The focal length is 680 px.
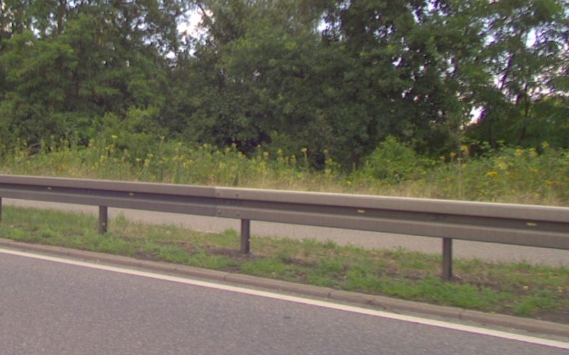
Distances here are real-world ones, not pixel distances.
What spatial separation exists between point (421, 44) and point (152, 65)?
41.0 feet

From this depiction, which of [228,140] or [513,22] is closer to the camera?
[513,22]

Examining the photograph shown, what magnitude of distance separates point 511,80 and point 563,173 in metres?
5.40

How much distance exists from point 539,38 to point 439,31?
12.2ft

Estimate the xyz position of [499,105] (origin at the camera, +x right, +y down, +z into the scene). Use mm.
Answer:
(5644, -1959, 20218)

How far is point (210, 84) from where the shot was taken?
2796 cm

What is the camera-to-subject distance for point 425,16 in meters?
20.7

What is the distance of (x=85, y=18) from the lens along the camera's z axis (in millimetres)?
25934

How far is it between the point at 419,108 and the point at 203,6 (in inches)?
599

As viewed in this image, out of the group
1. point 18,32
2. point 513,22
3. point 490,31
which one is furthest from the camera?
point 18,32

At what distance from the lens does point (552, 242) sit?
5629mm

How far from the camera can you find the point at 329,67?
67.2 ft

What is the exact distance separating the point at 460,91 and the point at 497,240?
15057mm

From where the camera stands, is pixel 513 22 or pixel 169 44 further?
pixel 169 44

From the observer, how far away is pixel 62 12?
2607cm

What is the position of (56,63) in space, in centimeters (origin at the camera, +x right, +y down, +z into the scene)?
(-882, -431, 2533)

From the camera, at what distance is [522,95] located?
2028 cm

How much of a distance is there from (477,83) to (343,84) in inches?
140

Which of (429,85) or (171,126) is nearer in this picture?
(429,85)

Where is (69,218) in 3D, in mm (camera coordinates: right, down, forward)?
(-3104, 616, 9620)

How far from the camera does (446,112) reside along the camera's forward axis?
20.7m

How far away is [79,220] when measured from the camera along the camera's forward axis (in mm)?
9526

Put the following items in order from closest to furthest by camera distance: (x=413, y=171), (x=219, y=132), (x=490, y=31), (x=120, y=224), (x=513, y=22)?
(x=120, y=224)
(x=413, y=171)
(x=513, y=22)
(x=490, y=31)
(x=219, y=132)
